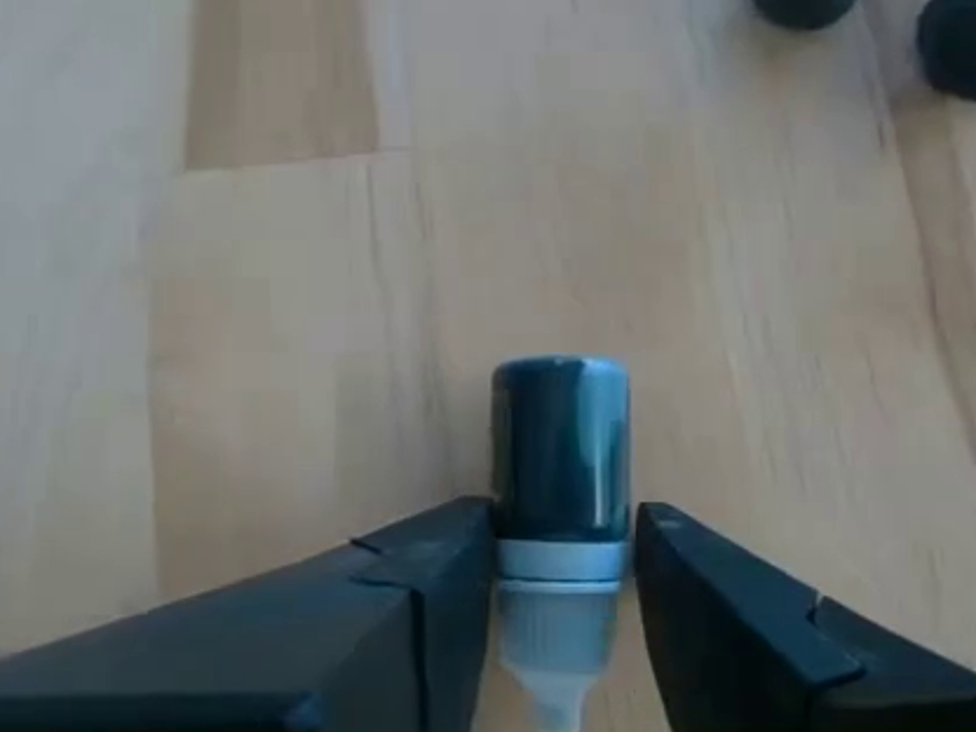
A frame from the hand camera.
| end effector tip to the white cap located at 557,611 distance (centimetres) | 2.0 |
